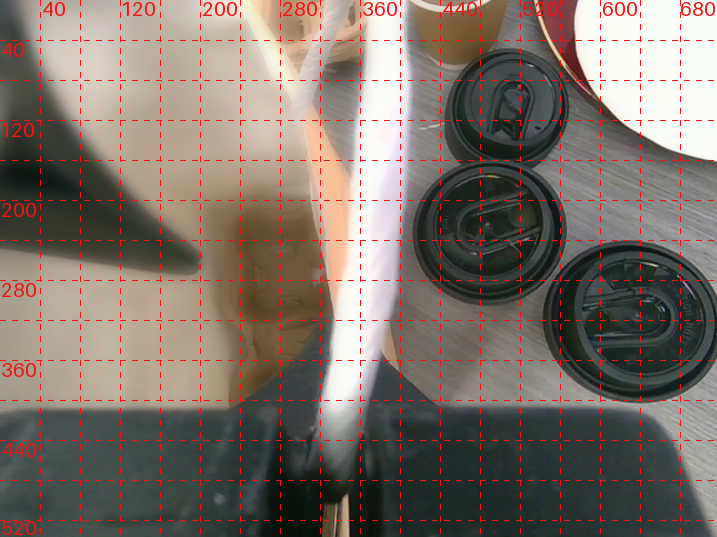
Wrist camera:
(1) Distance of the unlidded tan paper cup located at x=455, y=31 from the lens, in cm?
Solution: 35.4
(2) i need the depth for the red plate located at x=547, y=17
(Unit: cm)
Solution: 38.7
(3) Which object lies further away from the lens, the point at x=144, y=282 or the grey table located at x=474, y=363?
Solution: grey table located at x=474, y=363
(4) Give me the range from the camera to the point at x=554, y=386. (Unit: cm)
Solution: 35.0
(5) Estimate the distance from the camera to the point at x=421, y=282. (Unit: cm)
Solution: 38.6
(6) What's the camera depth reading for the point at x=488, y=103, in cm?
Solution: 35.4
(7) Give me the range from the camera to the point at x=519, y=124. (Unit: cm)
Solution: 35.4
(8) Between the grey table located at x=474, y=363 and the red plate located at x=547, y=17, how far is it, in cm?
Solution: 27.8
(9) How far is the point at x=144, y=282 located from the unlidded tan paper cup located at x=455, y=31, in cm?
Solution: 27.6
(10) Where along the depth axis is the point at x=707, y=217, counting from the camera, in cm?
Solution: 35.0
